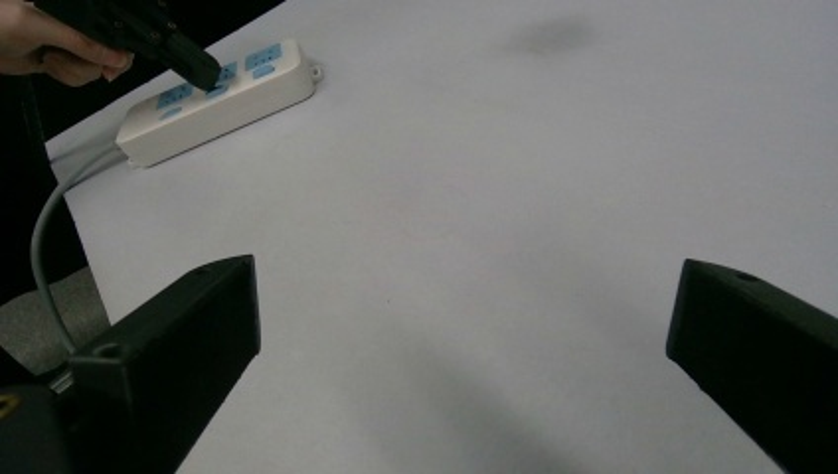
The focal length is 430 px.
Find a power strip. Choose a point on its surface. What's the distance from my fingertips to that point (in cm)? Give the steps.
Where the fingertips would meet: pixel (452, 261), depth ≈ 11.2 cm
Power strip: pixel (222, 99), depth ≈ 33.8 cm
Forward = object depth − fingertip depth = 33.8 − 11.2 = 22.6 cm
Right of the fingertips ≈ -16.3 cm
Down from the fingertips ≈ -11.5 cm
Total distance = √(forward² + right² + down²) = √(22.6² + (-16.3)² + (-11.5)²) = 30.1 cm
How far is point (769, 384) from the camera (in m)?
0.068
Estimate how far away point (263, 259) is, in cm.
24.5
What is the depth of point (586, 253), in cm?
18.2
